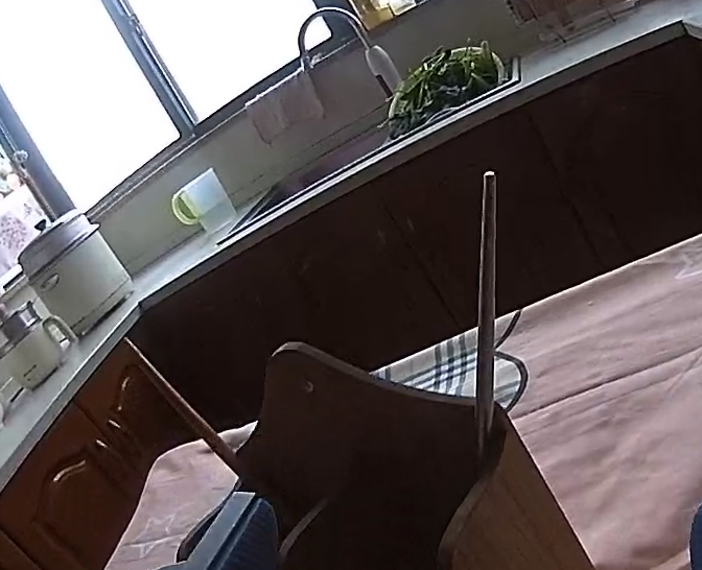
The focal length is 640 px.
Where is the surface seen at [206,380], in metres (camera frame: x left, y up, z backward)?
(0.394, -0.249, -1.692)

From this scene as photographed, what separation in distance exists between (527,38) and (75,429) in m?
1.461

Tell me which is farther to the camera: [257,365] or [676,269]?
[257,365]

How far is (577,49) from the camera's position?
1.256m

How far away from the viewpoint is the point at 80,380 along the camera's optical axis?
1369 millimetres

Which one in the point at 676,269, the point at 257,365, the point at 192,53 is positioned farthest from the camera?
the point at 192,53

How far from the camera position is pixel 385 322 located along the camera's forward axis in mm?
1488

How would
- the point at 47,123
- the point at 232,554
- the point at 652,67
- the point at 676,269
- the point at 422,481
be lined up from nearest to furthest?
the point at 232,554 → the point at 422,481 → the point at 676,269 → the point at 652,67 → the point at 47,123

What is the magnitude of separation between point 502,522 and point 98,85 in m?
2.390

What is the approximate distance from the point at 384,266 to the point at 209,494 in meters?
0.888

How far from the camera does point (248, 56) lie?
204.9 centimetres

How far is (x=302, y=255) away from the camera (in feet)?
4.763

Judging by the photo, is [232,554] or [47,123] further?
[47,123]

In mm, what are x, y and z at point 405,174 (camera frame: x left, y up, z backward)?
(-109, 227, -1311)

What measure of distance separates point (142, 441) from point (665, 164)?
1.308 meters

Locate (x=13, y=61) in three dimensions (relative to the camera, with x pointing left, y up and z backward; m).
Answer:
(1.393, 0.895, -2.223)

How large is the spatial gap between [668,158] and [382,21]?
901 mm

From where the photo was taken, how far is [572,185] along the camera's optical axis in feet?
4.063

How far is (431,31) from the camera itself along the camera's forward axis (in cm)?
166.5

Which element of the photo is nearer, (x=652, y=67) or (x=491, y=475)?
(x=491, y=475)

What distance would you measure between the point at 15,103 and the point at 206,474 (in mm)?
2283

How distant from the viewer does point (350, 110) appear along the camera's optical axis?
1.803 m

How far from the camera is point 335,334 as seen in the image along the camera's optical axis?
1.536 m
